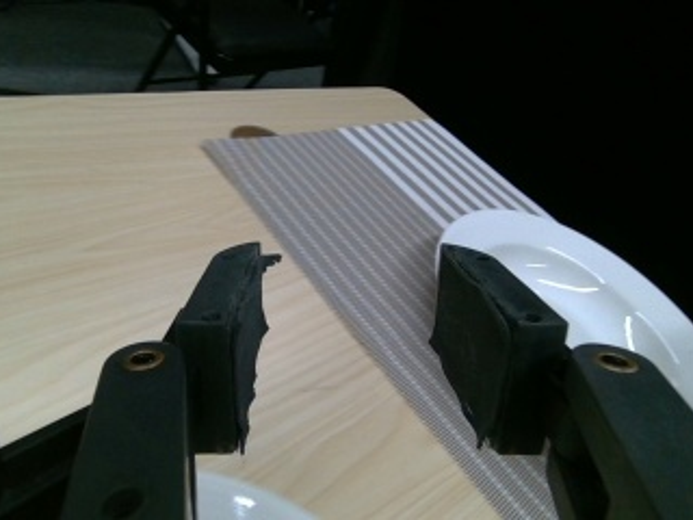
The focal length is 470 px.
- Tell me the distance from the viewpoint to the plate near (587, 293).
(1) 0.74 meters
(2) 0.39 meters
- (2)
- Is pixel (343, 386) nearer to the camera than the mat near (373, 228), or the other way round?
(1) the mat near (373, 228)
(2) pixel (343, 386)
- (2)
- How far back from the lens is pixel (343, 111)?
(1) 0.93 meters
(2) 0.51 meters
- (2)
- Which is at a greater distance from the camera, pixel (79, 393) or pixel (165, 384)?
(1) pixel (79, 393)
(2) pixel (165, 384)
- (1)
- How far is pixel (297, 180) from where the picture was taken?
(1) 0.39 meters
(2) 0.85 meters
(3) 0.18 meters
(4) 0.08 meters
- (1)
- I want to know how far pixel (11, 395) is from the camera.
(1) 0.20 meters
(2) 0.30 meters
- (1)
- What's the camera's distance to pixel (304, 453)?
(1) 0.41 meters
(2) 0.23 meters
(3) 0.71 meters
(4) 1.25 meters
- (2)
